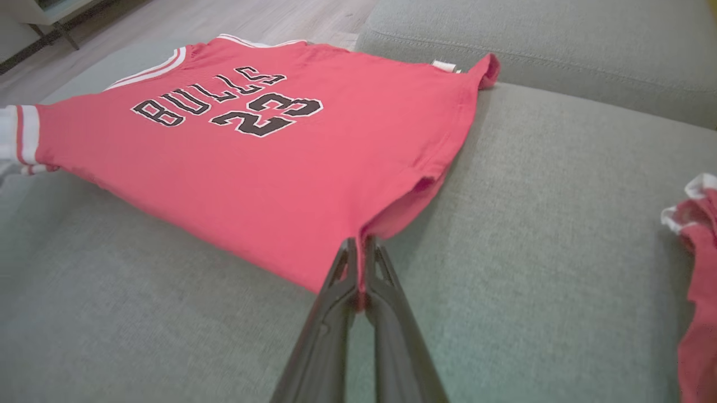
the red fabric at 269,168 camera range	20.6 centimetres
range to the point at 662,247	17.6 centimetres
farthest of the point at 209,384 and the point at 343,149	The point at 343,149
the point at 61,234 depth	24.1 centimetres
